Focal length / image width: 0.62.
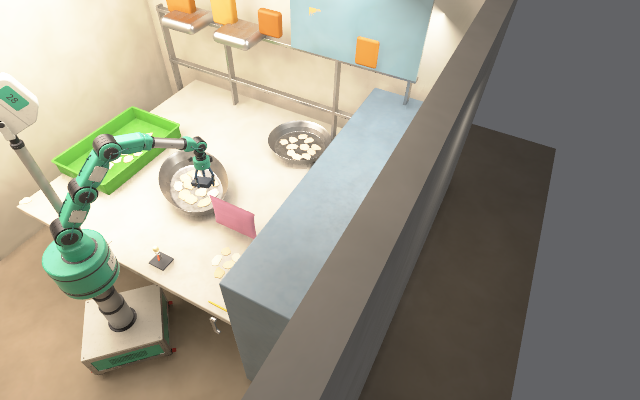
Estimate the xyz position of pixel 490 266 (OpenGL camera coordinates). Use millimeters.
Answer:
(1591, -620, -3768)

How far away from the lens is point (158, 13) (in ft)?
12.247

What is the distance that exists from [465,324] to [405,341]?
546mm

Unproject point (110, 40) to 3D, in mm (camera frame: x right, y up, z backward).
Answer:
(-2004, 1526, -3864)

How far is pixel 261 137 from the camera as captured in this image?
3735mm

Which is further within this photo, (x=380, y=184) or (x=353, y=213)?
(x=353, y=213)

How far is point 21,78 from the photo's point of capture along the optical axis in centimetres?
327.0

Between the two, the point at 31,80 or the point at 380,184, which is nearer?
the point at 380,184

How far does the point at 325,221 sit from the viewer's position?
7.644ft

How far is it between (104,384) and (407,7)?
11.171ft

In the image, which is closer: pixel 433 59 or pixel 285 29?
pixel 433 59

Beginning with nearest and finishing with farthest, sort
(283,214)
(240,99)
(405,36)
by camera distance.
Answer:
(283,214) < (405,36) < (240,99)

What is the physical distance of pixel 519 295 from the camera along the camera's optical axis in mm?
3568

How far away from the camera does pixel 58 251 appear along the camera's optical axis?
2347mm

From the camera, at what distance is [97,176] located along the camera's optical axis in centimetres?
209.2

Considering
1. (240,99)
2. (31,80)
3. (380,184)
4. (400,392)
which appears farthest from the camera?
(240,99)

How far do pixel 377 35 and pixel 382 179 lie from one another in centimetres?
187.3

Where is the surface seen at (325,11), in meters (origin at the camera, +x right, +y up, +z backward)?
(0.040, 1.366, -2.926)

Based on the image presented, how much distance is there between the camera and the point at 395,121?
9.858ft

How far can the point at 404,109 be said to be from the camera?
10.214ft

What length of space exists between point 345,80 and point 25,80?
8.703 ft

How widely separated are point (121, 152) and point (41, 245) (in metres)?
2.419

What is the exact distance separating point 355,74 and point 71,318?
312.7 centimetres
